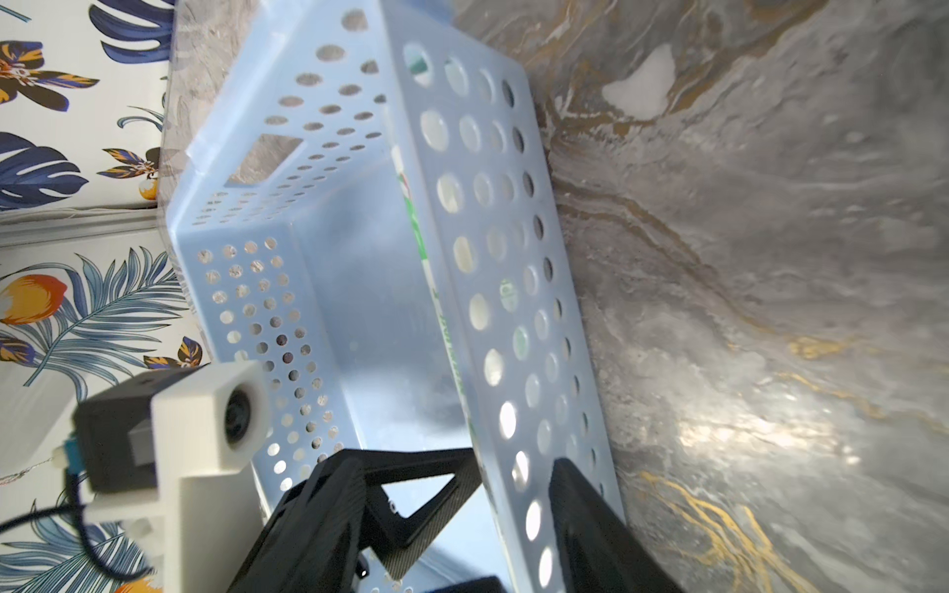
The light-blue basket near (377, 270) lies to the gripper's left.
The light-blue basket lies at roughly 0.23 m from the camera.
